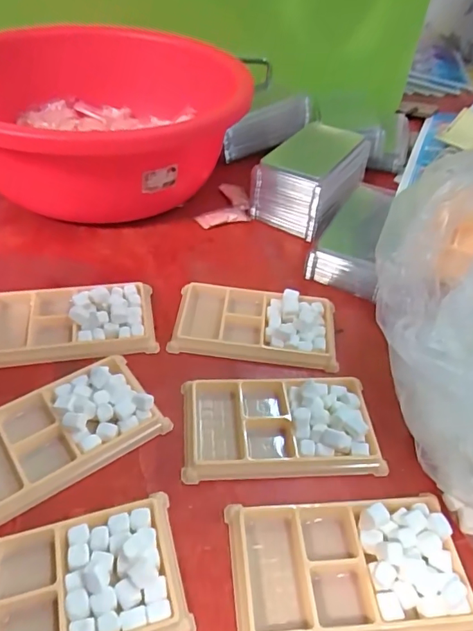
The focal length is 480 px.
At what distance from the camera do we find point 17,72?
57.2cm

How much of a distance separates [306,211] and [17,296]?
277mm

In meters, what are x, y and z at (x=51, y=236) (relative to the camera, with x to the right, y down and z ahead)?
(-0.188, -0.080, 0.487)

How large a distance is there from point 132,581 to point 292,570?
0.092 metres

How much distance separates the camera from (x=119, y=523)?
0.927 feet

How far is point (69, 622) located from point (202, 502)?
9.4cm

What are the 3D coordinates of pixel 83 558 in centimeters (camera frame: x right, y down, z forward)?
(-8.6, 13.6, 26.9)

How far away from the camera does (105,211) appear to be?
46.2cm

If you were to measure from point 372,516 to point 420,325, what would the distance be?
0.129 meters

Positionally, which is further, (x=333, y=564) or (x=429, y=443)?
(x=429, y=443)

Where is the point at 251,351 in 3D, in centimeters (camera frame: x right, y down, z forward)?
(1.2, 2.9, 38.5)

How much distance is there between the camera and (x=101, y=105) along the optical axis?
24.38 inches

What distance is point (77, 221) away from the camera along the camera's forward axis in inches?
19.08

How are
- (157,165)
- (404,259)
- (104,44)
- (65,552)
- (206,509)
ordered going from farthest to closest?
1. (104,44)
2. (157,165)
3. (404,259)
4. (206,509)
5. (65,552)

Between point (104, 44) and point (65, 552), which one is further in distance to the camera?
point (104, 44)

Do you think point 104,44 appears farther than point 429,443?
Yes

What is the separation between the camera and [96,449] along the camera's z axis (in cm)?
31.6

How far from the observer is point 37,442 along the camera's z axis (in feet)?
1.060

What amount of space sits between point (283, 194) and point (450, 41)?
1.944 ft

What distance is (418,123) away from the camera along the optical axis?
67.5 centimetres

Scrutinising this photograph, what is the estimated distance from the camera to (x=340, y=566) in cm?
27.6

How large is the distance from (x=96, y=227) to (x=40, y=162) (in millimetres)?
100

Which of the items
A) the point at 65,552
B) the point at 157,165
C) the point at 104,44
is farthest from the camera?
the point at 104,44
